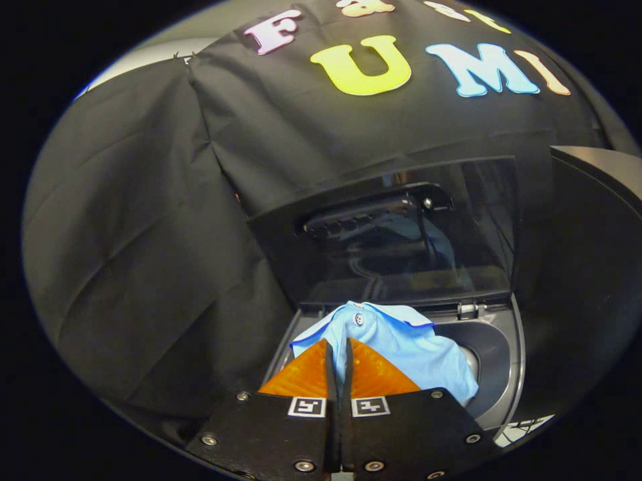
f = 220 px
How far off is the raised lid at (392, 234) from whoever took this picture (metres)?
approx. 0.252 m
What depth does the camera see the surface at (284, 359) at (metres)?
approx. 0.308 m
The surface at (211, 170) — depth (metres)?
approx. 0.672 m
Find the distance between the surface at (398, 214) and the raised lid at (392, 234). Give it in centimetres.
approx. 3.2 cm
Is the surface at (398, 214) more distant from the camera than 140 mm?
yes
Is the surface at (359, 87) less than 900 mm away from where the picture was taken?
yes
